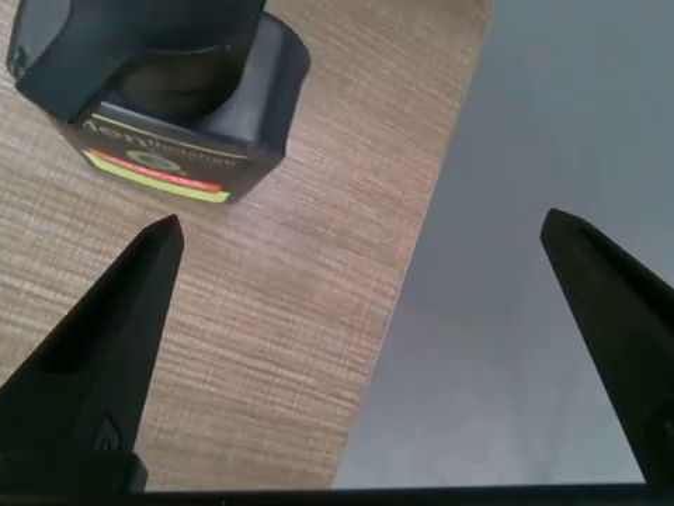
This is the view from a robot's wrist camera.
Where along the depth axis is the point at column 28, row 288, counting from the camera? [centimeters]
approximately 17.2 centimetres
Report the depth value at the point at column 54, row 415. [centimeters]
approximately 6.6 centimetres
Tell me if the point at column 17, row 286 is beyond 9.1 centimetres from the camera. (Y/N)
Y
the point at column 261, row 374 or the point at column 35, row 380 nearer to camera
the point at column 35, row 380
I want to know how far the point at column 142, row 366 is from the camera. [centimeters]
approximately 9.4 centimetres
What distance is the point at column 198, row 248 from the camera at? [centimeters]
approximately 19.6 centimetres
